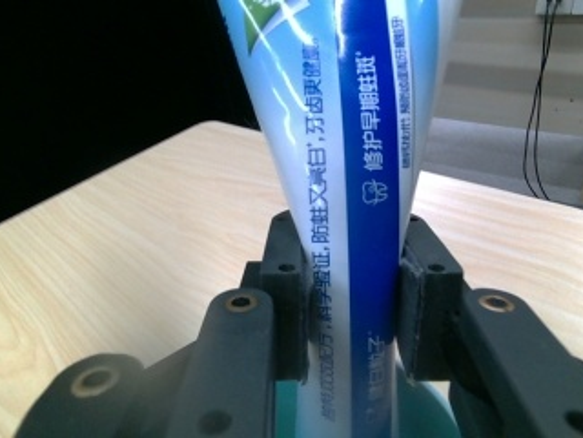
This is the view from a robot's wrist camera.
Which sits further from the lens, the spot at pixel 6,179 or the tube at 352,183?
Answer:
The spot at pixel 6,179 is deeper.
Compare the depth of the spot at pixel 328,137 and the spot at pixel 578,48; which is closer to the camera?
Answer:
That would be the spot at pixel 328,137.
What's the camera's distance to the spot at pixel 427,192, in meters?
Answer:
Around 0.366 m.
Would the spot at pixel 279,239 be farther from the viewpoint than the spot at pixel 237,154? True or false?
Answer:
False
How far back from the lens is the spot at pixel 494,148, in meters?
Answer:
Somewhere near 1.411 m.
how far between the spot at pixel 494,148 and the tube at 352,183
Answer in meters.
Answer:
Around 1.538 m, point to point.
